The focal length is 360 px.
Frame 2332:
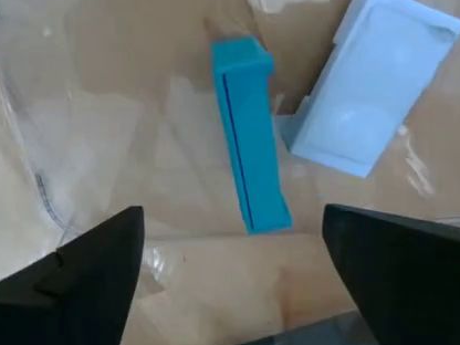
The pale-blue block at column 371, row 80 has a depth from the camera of 12.6 centimeters.
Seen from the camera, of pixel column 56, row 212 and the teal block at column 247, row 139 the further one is pixel column 56, row 212.
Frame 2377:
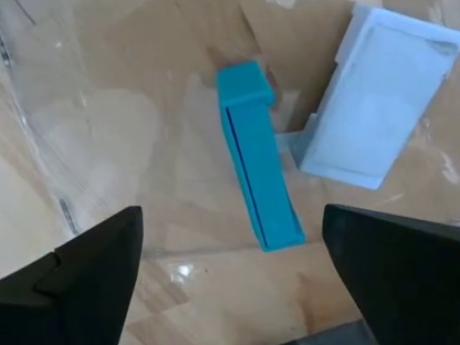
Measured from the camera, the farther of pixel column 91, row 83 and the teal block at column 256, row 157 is pixel column 91, row 83.
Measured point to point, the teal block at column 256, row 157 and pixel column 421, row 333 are 6.2 centimeters apart.
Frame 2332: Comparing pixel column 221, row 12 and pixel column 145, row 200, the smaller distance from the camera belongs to pixel column 221, row 12.
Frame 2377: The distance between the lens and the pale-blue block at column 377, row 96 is 12.8 centimeters.
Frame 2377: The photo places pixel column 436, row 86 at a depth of 12.6 centimeters.
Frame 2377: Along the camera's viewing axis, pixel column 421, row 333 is 7.1 centimeters out.
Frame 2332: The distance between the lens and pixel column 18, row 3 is 11.8 centimeters.
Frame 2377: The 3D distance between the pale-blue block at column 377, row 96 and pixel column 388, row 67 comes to 1.0 centimeters.
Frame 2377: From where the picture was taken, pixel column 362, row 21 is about 11.9 centimeters away.
